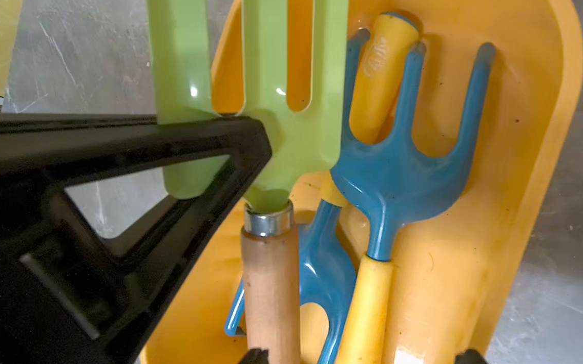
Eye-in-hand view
Looking at this photo, what's the depth of the point at (x=335, y=250)? Use metres. Digits only.

0.200

Looking at this photo, what's the depth of the point at (x=41, y=67)? Use metres. Digits only.

0.462

Looking at this photo, what's the depth of the point at (x=270, y=195)? Use metres. Digits only.

0.136

Looking at this photo, what's the depth of the point at (x=533, y=275)? Use metres. Digits only.

0.151

Looking at this photo, what's the depth of the point at (x=215, y=212)? Use metres. Digits only.

0.125

Looking at this photo, what's the depth of the point at (x=248, y=126)? Use metres. Digits only.

0.123

Estimate depth: the point at (x=398, y=99). Use metres. Digits only.

0.171

